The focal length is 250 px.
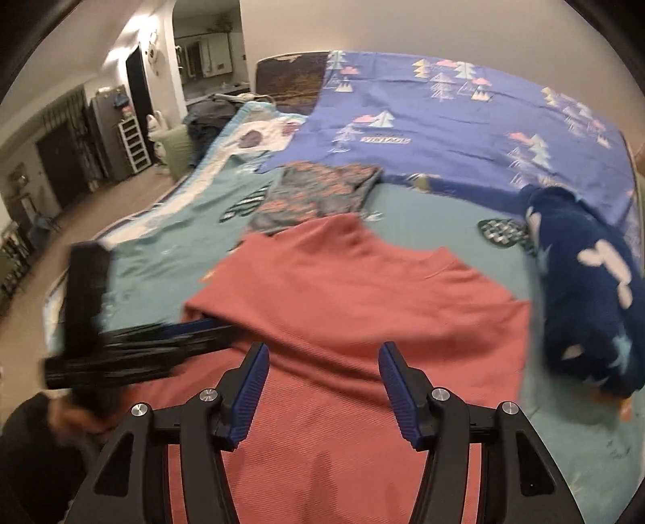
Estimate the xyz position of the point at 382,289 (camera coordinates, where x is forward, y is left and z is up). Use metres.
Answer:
(0.253, -0.060, -0.007)

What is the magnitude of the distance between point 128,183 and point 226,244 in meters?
3.563

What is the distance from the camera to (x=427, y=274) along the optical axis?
0.268 m

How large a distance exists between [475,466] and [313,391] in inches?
5.70

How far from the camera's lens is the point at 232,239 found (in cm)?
48.6

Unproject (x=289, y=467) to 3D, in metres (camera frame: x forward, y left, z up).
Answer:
(0.139, 0.025, -0.130)

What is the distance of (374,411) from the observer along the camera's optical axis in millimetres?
167

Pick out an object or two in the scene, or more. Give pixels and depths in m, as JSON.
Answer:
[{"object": "purple blanket", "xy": [444, 117], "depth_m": 0.649}]

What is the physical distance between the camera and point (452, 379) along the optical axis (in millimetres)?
173

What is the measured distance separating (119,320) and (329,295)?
43.2cm

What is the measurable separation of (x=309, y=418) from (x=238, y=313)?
0.124 meters

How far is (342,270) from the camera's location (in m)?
0.276

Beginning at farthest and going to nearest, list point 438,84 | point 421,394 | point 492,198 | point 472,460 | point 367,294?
1. point 438,84
2. point 492,198
3. point 367,294
4. point 472,460
5. point 421,394

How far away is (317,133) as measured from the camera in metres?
0.824

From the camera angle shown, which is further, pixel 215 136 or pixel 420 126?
pixel 215 136

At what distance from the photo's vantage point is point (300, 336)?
216 millimetres

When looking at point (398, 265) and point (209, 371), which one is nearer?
point (209, 371)

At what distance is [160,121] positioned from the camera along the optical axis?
180.3cm
